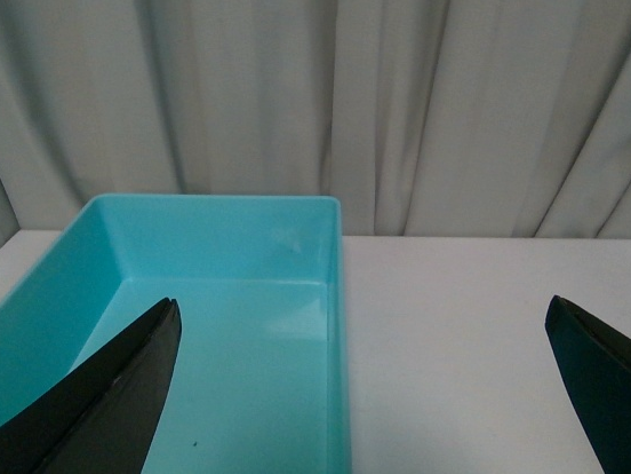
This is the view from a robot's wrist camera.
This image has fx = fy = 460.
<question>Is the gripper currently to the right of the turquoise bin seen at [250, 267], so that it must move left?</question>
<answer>yes</answer>
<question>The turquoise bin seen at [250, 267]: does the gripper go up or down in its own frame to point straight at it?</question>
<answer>down</answer>
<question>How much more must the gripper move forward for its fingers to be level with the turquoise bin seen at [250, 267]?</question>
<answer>30.4 cm</answer>
